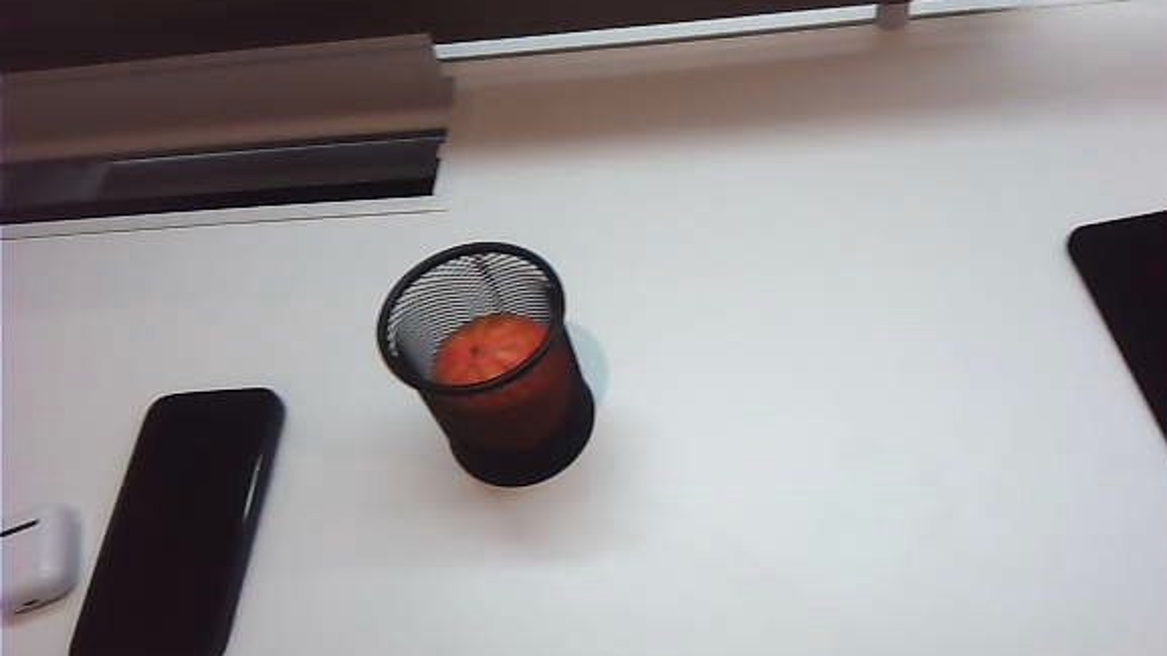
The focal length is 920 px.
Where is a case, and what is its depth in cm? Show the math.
Location: (37, 560)
Edge pixels: (40, 507), (40, 604)
Size in the image = 604 - 507 = 97 px
True size ≈ 5.5 cm
Distance = focal length · true size / size in the image = 920 · 5.5 / 97 = 52.2 cm
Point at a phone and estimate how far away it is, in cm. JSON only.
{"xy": [178, 529], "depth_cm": 49.6}
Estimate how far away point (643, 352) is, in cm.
53.6
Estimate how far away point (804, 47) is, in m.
0.669
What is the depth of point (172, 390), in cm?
56.8
